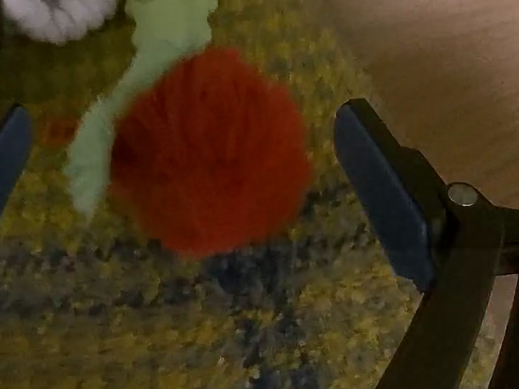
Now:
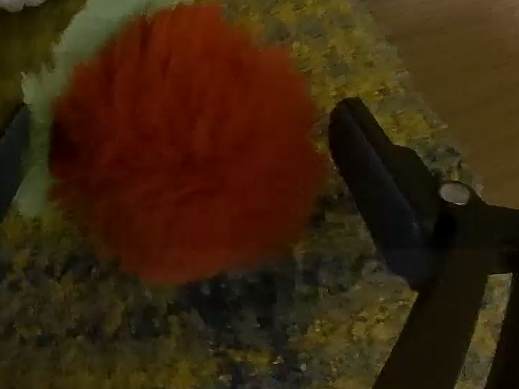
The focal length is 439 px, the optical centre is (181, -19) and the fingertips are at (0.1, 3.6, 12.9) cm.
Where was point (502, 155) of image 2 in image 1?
[459, 164]
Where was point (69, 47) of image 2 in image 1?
[129, 81]
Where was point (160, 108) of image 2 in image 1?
[201, 125]
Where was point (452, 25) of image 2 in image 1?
[422, 59]
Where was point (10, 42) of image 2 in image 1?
[53, 69]
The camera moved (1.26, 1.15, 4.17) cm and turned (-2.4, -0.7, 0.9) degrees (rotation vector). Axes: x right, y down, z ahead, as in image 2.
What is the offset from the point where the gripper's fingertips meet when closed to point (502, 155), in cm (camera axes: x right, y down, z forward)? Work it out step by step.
In image 1: (459, 164)
Lens distortion: too large to triangulate
Depth ≈ 11.9 cm
Right of the camera ≈ 11.7 cm
Down from the camera ≈ 6.4 cm
Offset = (right, down, depth) - fingertips = (11.7, 6.4, 11.9) - (0.1, 3.6, 12.9) = (11.6, 2.8, -1.0) cm
If I closed now, would that point be between the fingertips? no
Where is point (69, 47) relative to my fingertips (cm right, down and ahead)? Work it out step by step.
In image 1: (129, 81)
Lens distortion: small
With the camera's turn undone = (129, 81) rotated by (2.4, 0.7, -0.9) degrees = (136, 62)
Disparity in x = 136 - 69 = 67 px
Pixels from centre = 136 - 181 = -45 px
Depth = (focal length · move right - pixels from centre · move ahead) / disparity = (439 · 1.26 - (-45) · 4.17) / 67 = (553.14 - (-187.65)) / 67 = 740.79 / 67 = 11.1 cm
Right of the camera = (x - centre x) · depth / focal length = (69 - 181) · 11.1 / 439 = -2.8 cm
Down from the camera = (y - centre y) · depth / focal length = (47 - (-19)) · 11.1 / 439 = 1.7 cm
Offset = (right, down, depth) - fingertips = (-2.8, 1.7, 11.1) - (0.1, 3.6, 12.9) = (-2.9, -1.9, -1.8) cm
If I closed now, would that point be between the fingertips? no
